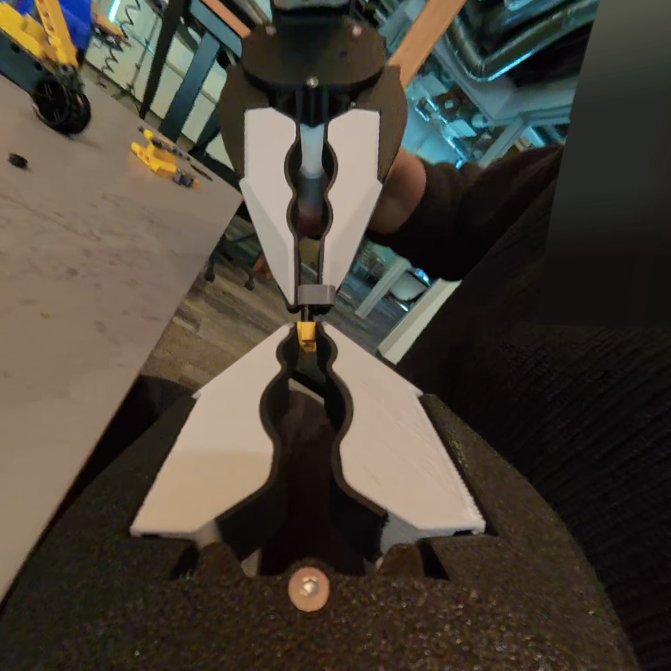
Input: What's the depth to the small yellow assembly seen at (160, 157)?
Output: 35.7 cm
Input: Can you see whether the grey table seen at (20, 371) or the spot at (82, 217) is farther from the camera?
Output: the spot at (82, 217)
Input: Could you estimate how much farther the spot at (414, 64) is from the camera than the spot at (261, 399)?
Output: 241.4 cm
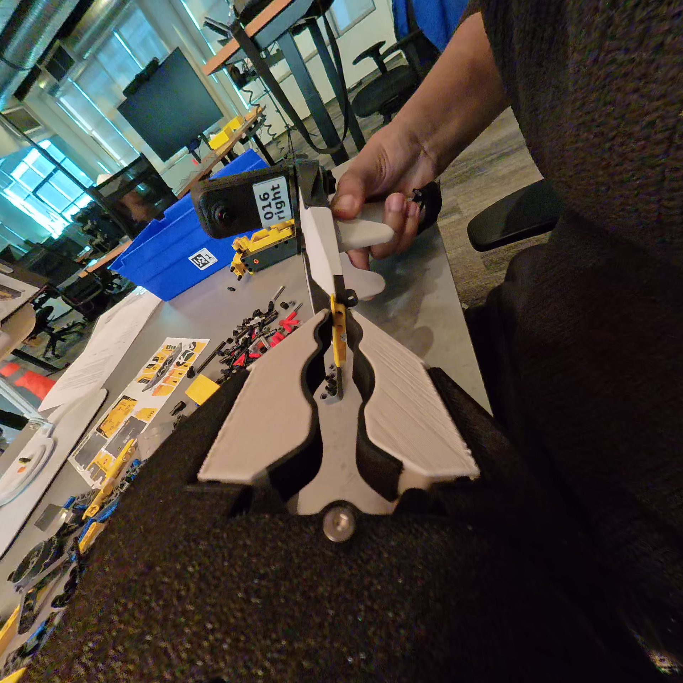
Input: What's the depth to the spot at (571, 253)?
Output: 17.9 cm
Input: Can you see whether the blue bin seen at (173, 255) or the printed sheet seen at (155, 388) is farther from the camera?
Output: the blue bin
Input: Could you estimate how much farther the spot at (41, 344) is from the camera than the spot at (238, 344)?
Output: 397.1 cm
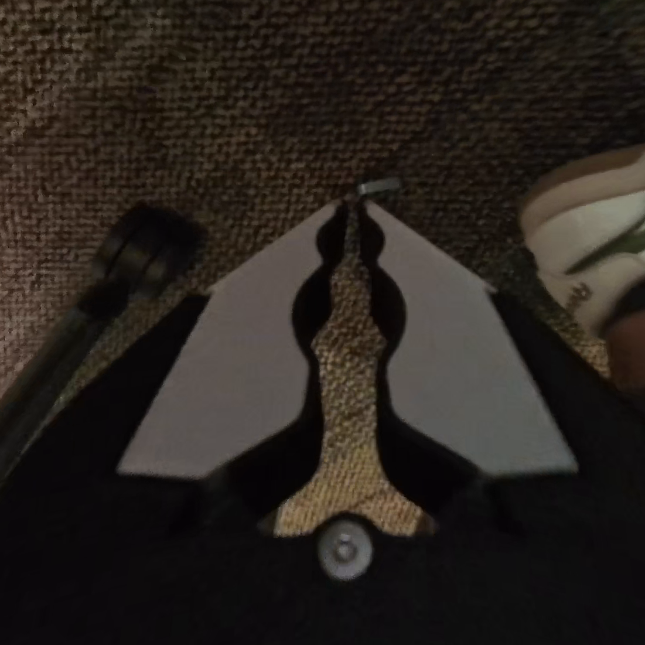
Input: What's the depth to the spot at (513, 245)?
Output: 31.0 cm
Input: Can you see whether the spot at (409, 492) or the spot at (167, 56) is farther from the camera?
Output: the spot at (167, 56)
Input: Could you estimate how much farther the spot at (467, 70) is from the camera than the spot at (285, 497)?
Output: 18.2 cm
